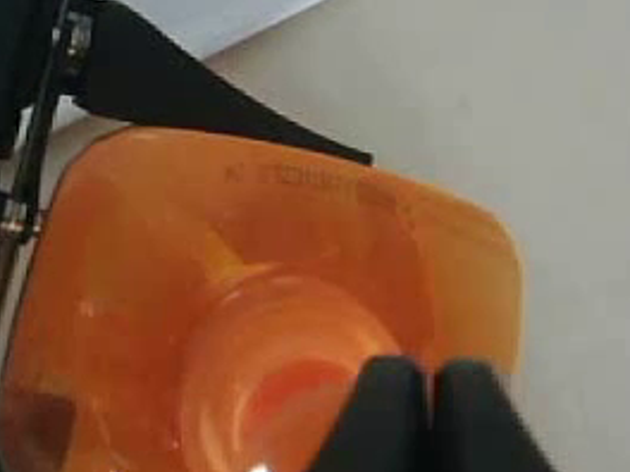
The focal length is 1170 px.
**Question:** is the spot at (149, 327) further away than 0.3 m from cam
Return a boolean.
**Answer:** False

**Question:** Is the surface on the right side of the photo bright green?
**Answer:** No, it's a pale greyish beige.

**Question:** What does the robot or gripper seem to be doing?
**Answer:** Possibly reaching toward a rounded object

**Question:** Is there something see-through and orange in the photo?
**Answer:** Yes, there is.

**Question:** Say whether the spot at (578, 442) sits closer to the lens than the spot at (263, 334) does. Return a boolean.
**Answer:** False

**Question:** Who's farther from the camera here, the spot at (609, 199) or the spot at (182, 165)?
**Answer:** The spot at (609, 199)

**Question:** Find which of the spot at (490, 191) and the spot at (297, 275) lies farther from the camera.
**Answer:** The spot at (490, 191)

